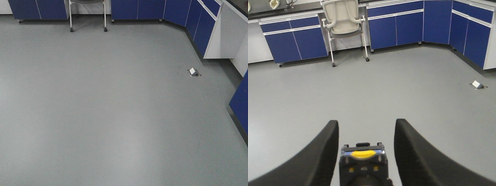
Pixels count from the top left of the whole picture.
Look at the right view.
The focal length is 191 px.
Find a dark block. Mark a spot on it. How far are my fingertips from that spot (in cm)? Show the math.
Where the fingertips would meet: at (367, 132), depth ≈ 12.0 cm
Dark block: at (363, 160), depth ≈ 11.3 cm
Ahead = object depth - fingertip depth = 11.3 - 12.0 = -0.7 cm
Right of the fingertips ≈ -0.3 cm
Down from the fingertips ≈ 1.5 cm
Total distance = sqrt(ahead^2 + right^2 + down^2) = sqrt((-0.7)^2 + (-0.3)^2 + 1.5^2) = 1.7 cm
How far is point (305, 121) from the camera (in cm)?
173.0
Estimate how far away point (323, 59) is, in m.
2.980
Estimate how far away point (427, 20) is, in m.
2.709
